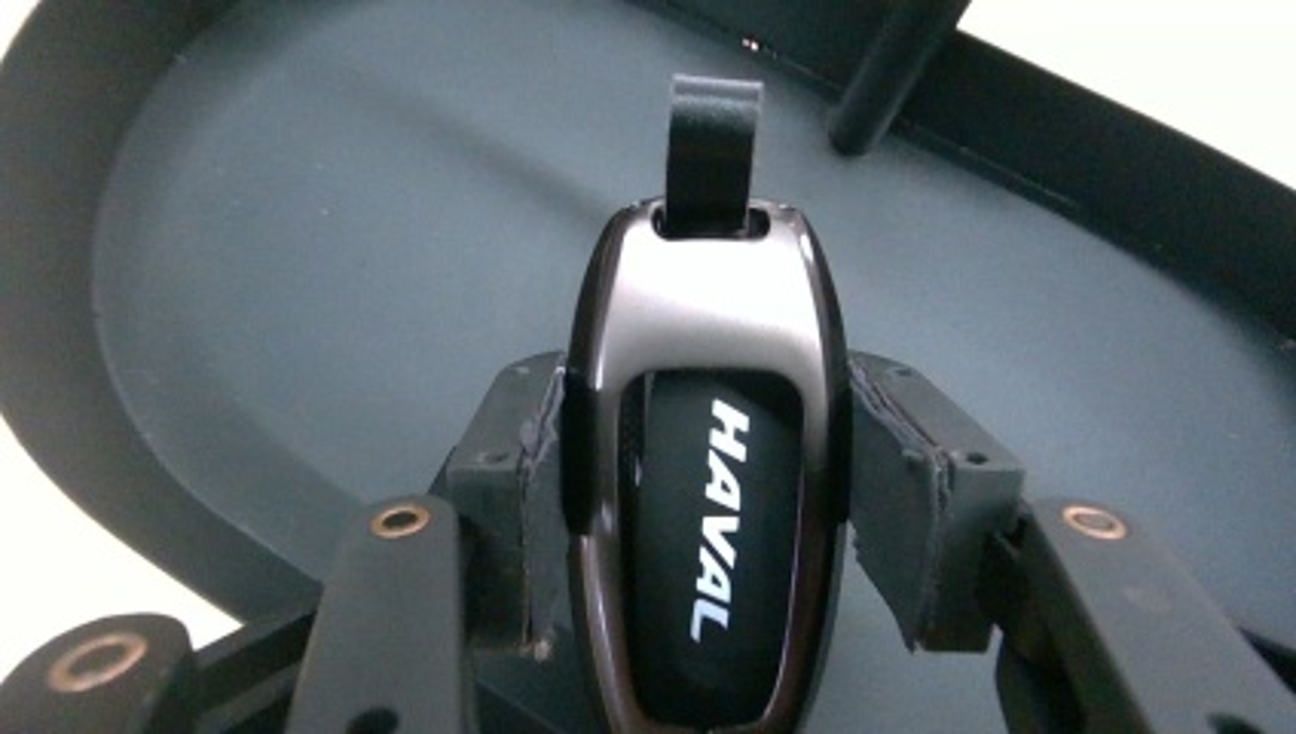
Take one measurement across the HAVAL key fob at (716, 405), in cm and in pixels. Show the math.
Actual span ≈ 3.8 cm
Endpoints: (563, 405), (848, 405)
Span in pixels = 848 − 563 = 285 px
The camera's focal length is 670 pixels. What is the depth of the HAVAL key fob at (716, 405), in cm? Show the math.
Distance = focal length × actual span ÷ span in pixels = 670 × 3.8 ÷ 285 = 8.9 cm
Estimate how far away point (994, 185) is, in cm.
15.1
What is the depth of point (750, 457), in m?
0.087
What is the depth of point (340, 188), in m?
0.152
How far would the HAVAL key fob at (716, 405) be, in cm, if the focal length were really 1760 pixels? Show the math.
Distance = focal length × actual span ÷ span in pixels = 1760 × 3.8 ÷ 285 = 23.5 cm
